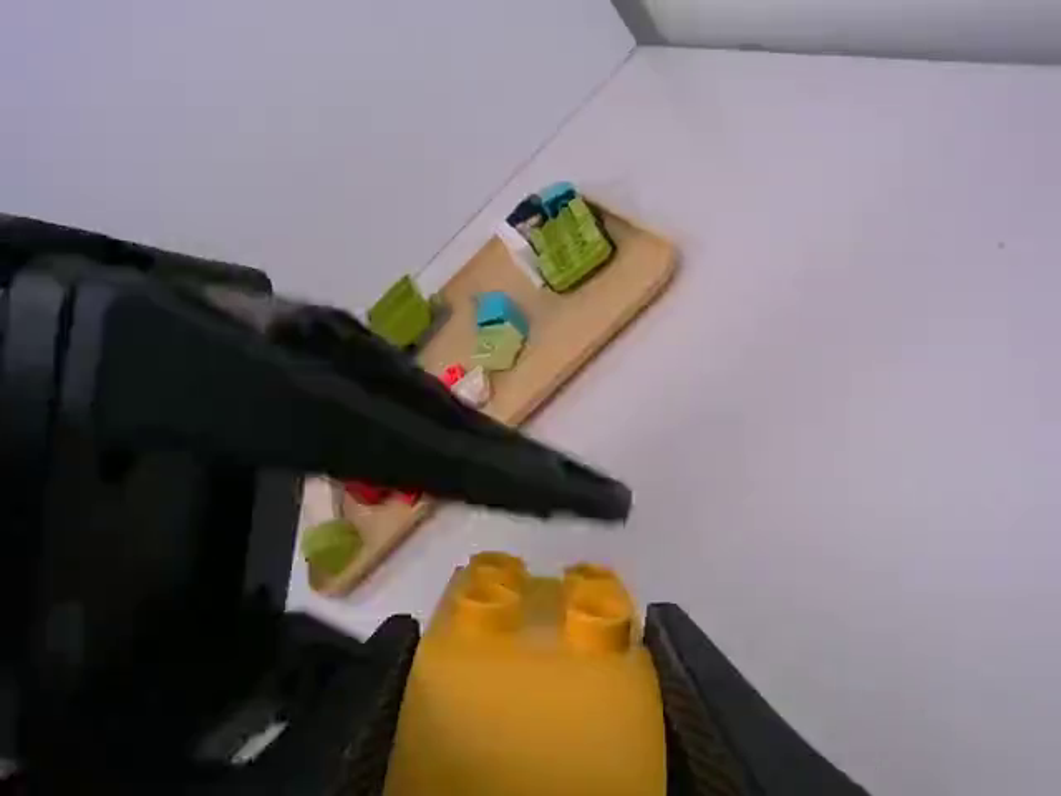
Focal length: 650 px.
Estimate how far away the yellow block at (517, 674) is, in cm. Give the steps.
True span ~ 3.1 cm
Opposite edges: (411, 674), (654, 674)
Apparent span = 654 - 411 = 243 px
Depth = focal length * true span / apparent span = 650 * 3.1 / 243 = 8.3 cm
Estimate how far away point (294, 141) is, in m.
0.678
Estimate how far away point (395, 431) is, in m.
0.091
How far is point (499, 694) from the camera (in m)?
0.077
